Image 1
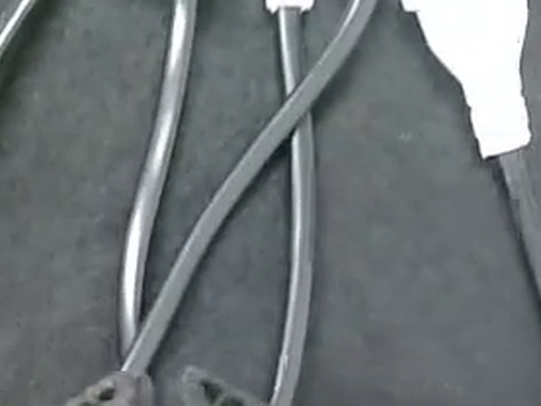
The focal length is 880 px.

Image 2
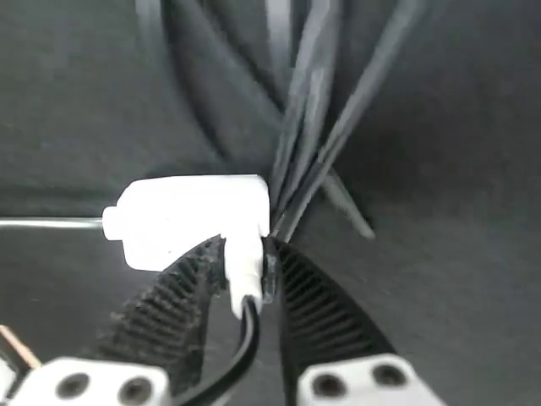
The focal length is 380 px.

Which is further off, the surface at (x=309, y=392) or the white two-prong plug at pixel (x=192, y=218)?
The white two-prong plug at pixel (x=192, y=218).

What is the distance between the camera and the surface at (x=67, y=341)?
Roughly 216 millimeters.

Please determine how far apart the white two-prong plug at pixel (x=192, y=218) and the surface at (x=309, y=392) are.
Roughly 77 millimeters.

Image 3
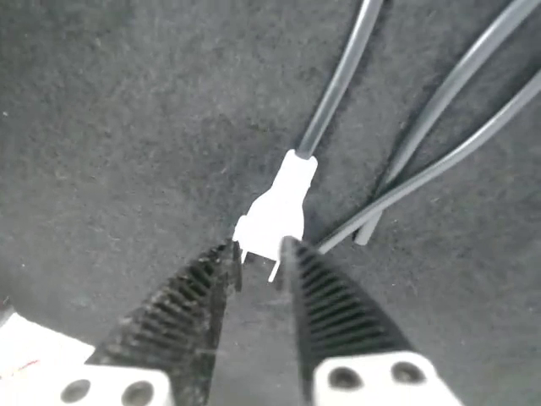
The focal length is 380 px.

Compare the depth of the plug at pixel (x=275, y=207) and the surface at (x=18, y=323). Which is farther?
The surface at (x=18, y=323).

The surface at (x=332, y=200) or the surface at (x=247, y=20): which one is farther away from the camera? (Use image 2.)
The surface at (x=332, y=200).

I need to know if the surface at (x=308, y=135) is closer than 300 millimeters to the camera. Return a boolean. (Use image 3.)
True

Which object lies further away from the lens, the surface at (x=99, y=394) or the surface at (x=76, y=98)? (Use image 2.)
The surface at (x=76, y=98).

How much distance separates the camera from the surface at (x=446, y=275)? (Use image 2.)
Roughly 166 millimeters.

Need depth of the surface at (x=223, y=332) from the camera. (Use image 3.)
Roughly 180 millimeters.

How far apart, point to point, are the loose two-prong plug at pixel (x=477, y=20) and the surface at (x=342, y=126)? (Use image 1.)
Roughly 34 millimeters.

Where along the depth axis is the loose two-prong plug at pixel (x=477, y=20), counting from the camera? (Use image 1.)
Roughly 186 millimeters.

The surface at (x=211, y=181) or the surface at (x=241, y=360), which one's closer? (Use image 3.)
The surface at (x=211, y=181).

